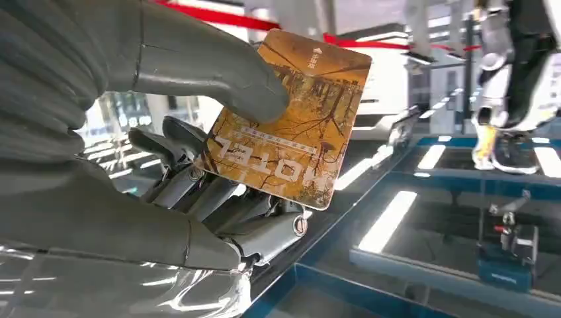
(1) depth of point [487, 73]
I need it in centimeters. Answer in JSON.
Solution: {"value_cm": 141.1}
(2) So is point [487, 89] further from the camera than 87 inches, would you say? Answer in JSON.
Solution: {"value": false}
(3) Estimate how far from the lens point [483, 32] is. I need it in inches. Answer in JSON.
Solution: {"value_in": 54.6}
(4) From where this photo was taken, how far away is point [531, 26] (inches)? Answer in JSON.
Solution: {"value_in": 50.8}
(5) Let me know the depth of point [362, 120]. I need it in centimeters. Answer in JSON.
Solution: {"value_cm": 681.3}
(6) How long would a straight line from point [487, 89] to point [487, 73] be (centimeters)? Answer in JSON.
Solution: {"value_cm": 8.0}
